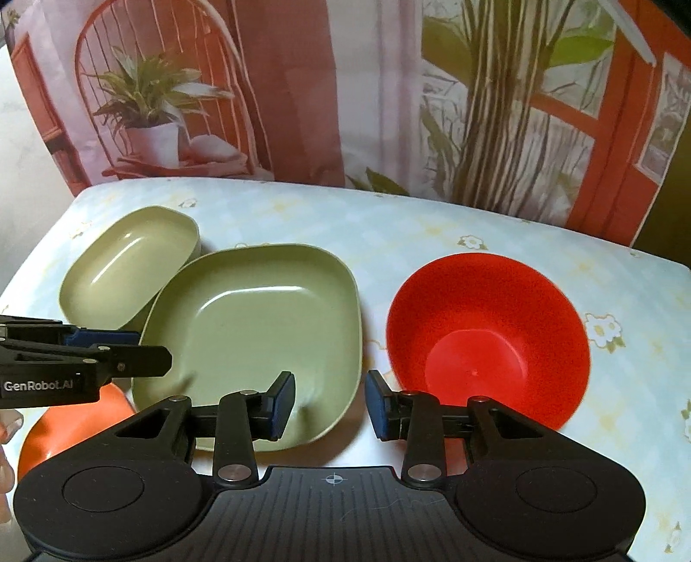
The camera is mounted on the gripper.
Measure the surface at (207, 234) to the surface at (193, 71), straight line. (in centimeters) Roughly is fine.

Estimated: 25 centimeters.

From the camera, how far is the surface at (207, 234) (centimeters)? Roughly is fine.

Maybe 30 centimeters.

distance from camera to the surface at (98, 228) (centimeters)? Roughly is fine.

The depth is 35 centimeters.

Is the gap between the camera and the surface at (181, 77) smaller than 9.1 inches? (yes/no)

no

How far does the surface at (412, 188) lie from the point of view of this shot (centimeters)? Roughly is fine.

38 centimeters.

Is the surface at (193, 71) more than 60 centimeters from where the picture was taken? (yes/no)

no

